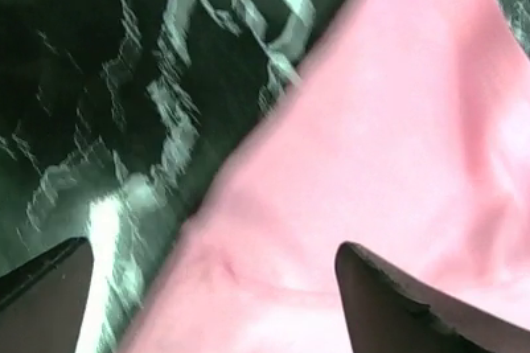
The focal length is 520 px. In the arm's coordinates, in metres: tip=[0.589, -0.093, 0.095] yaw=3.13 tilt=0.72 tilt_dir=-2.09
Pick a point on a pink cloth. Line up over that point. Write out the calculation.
Pink cloth: pixel (419, 143)
Going straight down, the gripper lands at: (147, 192)
Error right in the picture ≈ 0.137 m
Error up in the picture ≈ 0.014 m
Picture right, in the arm's axes = (cos(yaw), sin(yaw)) = (cos(3.13), sin(3.13)) = (-1.000, 0.012)
Picture up, in the arm's axes = (-sin(yaw), cos(yaw)) = (-0.012, -1.000)
Move = error right × picture right + error up × picture up = 0.137 × (-1.000, 0.012) + 0.014 × (-0.012, -1.000) = (-0.137, -0.012) m
Goal = tip + move = (0.589, -0.093) + (-0.137, -0.012) = (0.452, -0.105) m
Distance to move = √((-0.137)² + (-0.012)²) = 0.138 m
Lined up to begin with (within 0.02 m)? 0.138 ≥ 0.02, so no
